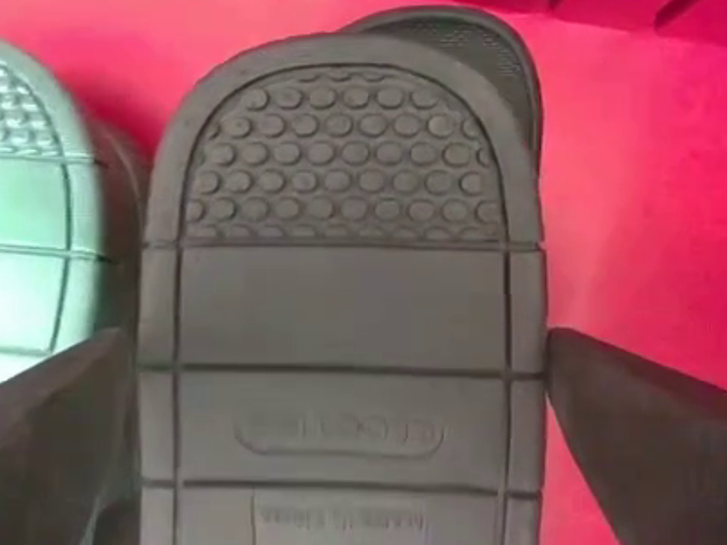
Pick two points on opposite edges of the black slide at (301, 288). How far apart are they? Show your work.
Real size ≈ 7.3 cm
Edges: (145, 288), (543, 288)
Apparent size = 543 - 145 = 398 px
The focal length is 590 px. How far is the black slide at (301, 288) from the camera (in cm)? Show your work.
Distance = focal length × real size / apparent size = 590 × 7.3 / 398 = 10.8 cm
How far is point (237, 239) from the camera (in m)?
0.11
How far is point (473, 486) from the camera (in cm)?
10.6
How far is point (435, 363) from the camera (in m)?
0.10
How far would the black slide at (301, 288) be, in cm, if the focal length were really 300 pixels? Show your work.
Distance = focal length × real size / apparent size = 300 × 7.3 / 398 = 5.5 cm
